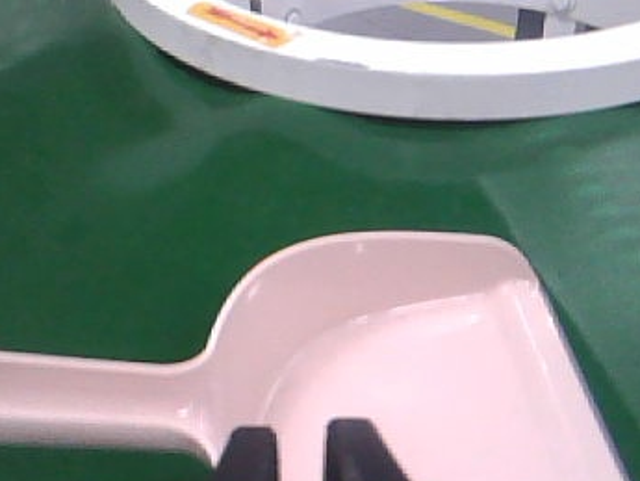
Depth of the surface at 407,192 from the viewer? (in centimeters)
52.6
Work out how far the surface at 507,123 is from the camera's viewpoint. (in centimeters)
57.7
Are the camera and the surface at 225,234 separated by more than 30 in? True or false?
false
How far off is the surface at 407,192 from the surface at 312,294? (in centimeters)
14.3
